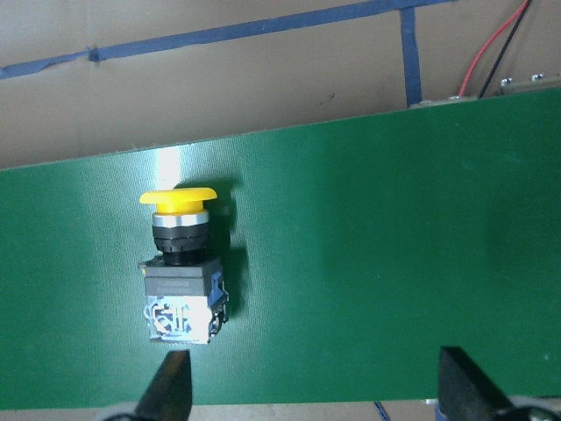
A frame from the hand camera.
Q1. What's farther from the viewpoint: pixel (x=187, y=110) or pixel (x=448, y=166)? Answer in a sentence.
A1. Pixel (x=187, y=110) is the more distant one.

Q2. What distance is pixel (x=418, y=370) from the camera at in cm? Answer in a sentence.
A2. Its depth is about 21.1 centimetres.

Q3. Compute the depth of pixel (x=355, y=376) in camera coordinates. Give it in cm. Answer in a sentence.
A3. Its depth is about 21.7 centimetres.

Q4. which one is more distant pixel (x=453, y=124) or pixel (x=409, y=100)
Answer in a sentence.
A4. Pixel (x=409, y=100) is further away.

